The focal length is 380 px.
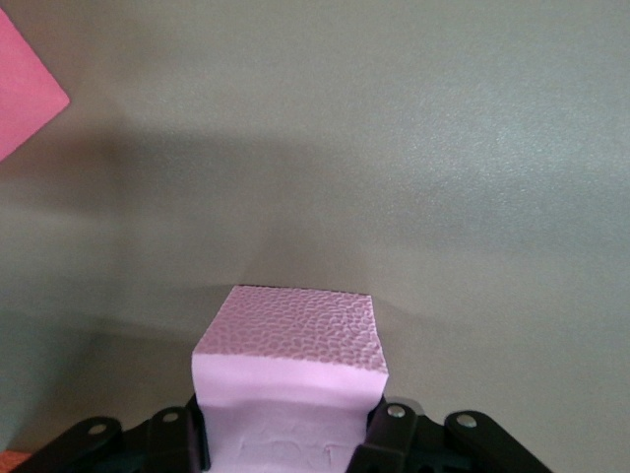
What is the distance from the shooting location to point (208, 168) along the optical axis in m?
0.160

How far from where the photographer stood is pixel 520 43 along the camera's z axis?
0.145 m

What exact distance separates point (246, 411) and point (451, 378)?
100 millimetres

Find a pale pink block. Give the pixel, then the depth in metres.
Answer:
(287, 369), 0.119 metres

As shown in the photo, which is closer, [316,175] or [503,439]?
[503,439]

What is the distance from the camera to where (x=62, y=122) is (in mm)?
159

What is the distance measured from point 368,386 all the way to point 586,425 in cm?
12.9

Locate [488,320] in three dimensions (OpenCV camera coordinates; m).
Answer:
(0.076, 0.037, 0.168)

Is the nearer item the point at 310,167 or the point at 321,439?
the point at 321,439

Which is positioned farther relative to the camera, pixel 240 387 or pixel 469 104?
pixel 469 104

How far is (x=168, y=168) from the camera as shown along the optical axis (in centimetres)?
16.1

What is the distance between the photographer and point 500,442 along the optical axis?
98 mm

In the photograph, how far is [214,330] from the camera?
0.130 m

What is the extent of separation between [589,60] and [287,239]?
0.138 metres

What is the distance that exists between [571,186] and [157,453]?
0.173 metres

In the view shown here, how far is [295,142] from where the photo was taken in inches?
6.17

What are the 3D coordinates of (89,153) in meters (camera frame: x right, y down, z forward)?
(-0.098, -0.036, 0.162)

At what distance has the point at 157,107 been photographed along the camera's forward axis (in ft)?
0.513
